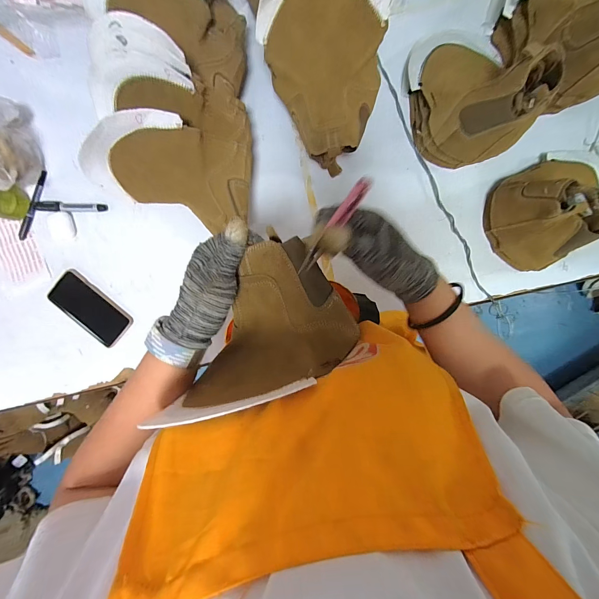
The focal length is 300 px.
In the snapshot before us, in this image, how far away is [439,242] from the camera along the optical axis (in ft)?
1.959

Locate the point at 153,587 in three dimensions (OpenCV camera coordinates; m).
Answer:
(-0.075, 0.148, 0.152)

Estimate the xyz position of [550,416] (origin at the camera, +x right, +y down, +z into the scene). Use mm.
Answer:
(198, 92, 234)

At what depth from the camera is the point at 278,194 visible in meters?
0.593

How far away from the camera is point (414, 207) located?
596 millimetres

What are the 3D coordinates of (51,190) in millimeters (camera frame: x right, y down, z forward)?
(-502, -221, 601)

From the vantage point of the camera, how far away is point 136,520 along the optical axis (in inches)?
7.30

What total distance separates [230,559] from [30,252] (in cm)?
72.0

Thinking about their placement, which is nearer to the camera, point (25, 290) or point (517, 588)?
point (517, 588)

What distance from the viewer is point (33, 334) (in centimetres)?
61.8

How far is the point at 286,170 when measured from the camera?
1.937 feet

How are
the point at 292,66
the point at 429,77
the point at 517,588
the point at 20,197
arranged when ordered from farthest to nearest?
the point at 20,197 > the point at 429,77 > the point at 292,66 > the point at 517,588

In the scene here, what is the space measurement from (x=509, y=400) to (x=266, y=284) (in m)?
0.252

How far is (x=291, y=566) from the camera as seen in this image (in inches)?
5.67

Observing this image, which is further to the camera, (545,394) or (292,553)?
(545,394)

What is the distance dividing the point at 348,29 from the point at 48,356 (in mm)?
803

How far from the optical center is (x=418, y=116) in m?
0.560

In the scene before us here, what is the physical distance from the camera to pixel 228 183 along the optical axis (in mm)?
489

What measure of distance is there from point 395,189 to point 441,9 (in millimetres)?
341

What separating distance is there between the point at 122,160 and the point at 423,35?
0.594 meters

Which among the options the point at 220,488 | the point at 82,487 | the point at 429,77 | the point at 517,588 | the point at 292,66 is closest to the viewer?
the point at 517,588

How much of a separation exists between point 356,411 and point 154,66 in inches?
19.65

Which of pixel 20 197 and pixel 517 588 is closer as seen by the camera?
pixel 517 588
